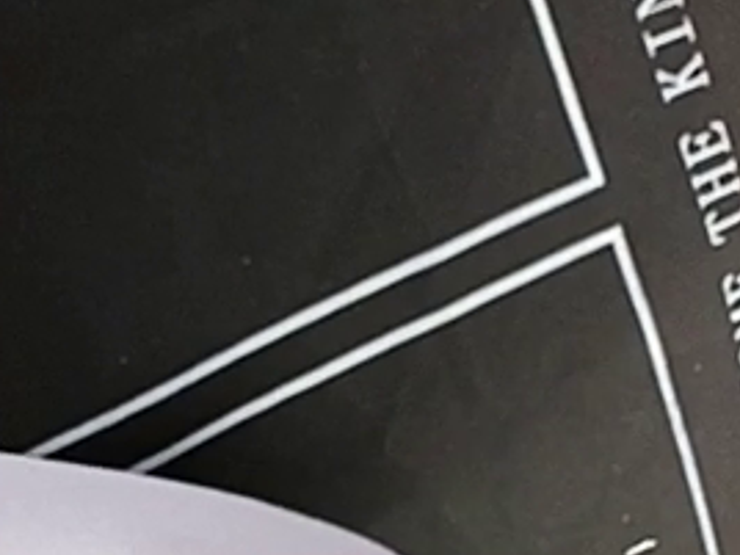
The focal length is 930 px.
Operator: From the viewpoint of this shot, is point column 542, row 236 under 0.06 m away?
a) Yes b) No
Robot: b)
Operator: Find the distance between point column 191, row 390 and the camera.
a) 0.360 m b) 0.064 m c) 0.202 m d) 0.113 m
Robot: d)
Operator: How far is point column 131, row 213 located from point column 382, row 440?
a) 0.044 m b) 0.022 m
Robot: a)
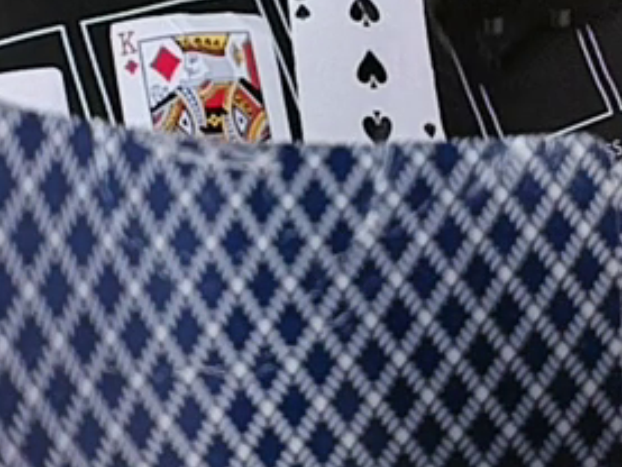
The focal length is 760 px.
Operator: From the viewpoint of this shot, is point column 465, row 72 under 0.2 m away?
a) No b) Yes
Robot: a)
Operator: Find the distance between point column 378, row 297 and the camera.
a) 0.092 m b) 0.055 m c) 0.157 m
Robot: b)
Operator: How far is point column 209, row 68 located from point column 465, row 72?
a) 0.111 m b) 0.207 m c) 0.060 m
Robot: a)
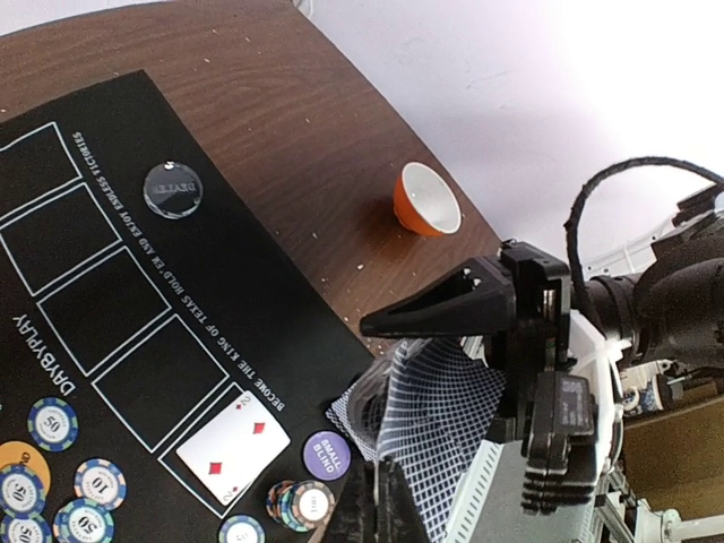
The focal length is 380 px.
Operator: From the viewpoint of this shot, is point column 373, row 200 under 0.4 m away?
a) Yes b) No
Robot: b)
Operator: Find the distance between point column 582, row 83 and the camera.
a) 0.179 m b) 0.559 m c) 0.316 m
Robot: b)
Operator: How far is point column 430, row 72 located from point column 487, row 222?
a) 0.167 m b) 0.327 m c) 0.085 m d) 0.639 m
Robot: b)
